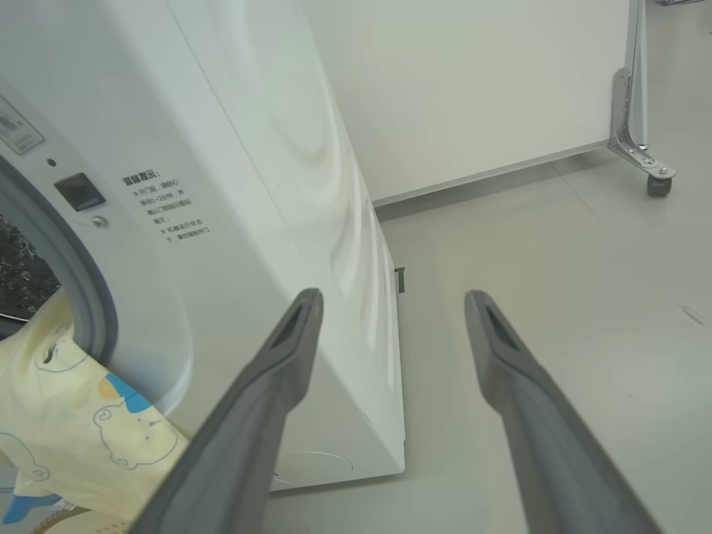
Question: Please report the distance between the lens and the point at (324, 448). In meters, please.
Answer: 0.39 m.

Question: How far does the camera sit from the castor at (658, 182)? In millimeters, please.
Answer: 663 mm.

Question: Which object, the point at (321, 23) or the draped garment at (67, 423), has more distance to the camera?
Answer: The point at (321, 23).

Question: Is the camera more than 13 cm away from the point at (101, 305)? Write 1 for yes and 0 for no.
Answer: 1

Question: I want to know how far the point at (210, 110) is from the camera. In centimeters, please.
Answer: 21 cm.

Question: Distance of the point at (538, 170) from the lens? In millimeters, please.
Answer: 892 mm.

